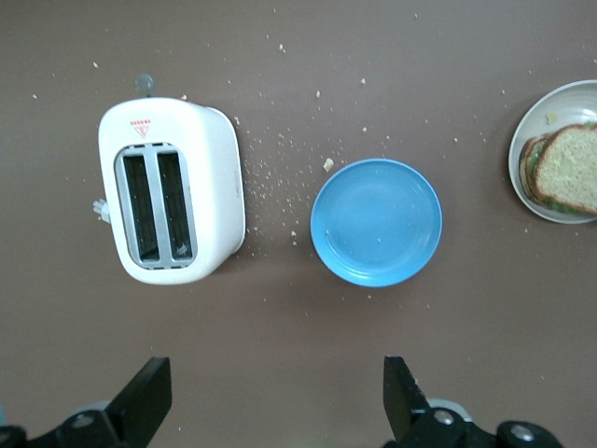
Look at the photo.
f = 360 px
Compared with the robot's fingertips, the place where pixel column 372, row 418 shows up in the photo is lower.
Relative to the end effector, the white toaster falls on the left.
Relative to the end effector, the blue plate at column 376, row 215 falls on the right.
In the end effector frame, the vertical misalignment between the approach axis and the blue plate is 4.7 centimeters up.
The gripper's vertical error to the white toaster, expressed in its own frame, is 6.2 centimeters up.
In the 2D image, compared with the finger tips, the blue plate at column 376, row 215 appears higher.
